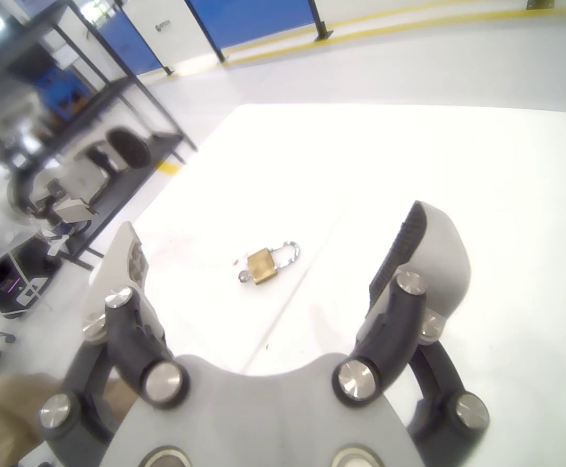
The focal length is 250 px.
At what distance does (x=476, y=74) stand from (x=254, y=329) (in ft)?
5.306

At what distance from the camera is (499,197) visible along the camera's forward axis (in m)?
0.291

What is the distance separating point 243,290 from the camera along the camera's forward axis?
369 mm

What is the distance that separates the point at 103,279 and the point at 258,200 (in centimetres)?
37.7

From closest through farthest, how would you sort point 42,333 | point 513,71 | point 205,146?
1. point 205,146
2. point 513,71
3. point 42,333

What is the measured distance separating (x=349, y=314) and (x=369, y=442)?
25.2 cm

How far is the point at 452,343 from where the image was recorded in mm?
245

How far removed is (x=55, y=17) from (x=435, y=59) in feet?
6.124

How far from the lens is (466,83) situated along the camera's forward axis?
1199 millimetres

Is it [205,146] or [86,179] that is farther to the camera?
[205,146]

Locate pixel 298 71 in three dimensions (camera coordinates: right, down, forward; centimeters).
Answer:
(12.8, -130.4, 193.2)

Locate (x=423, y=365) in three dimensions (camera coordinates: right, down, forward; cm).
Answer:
(4.4, 4.1, 8.3)

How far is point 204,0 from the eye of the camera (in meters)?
2.178

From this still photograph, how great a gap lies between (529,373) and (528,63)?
160.8 centimetres

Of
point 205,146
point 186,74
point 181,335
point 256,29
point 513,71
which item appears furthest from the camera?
point 186,74

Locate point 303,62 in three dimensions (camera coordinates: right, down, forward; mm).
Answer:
(166, -1401, 1963)

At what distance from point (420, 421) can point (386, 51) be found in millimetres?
2058

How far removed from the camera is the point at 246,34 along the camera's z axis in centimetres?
234.0

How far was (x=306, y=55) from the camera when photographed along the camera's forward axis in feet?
6.552

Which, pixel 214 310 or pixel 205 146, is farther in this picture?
pixel 205 146

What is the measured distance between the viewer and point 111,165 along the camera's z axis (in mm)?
300

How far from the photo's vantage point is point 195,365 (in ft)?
0.216

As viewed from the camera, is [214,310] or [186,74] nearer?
[214,310]
